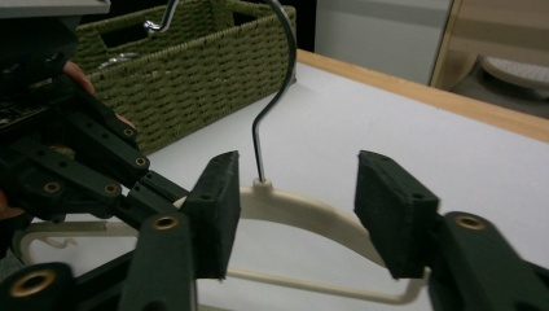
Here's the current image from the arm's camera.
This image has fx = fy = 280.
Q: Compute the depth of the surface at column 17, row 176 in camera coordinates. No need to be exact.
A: 121 millimeters
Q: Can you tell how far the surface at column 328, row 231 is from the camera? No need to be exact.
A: 151 millimeters
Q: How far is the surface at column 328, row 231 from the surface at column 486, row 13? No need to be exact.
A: 1420 millimeters
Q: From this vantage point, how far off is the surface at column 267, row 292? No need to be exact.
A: 222 millimeters
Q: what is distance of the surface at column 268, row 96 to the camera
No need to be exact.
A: 470 millimeters
